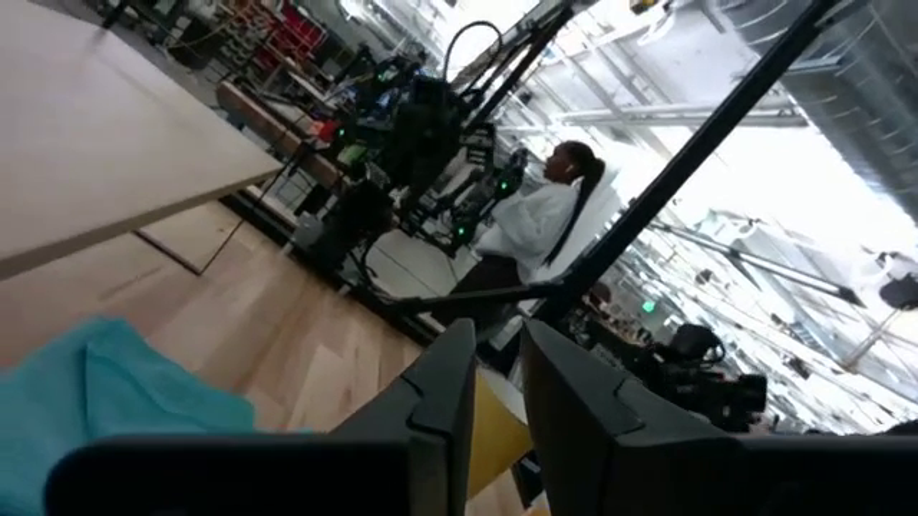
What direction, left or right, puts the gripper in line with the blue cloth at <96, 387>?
left
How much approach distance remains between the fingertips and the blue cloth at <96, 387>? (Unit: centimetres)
13.4
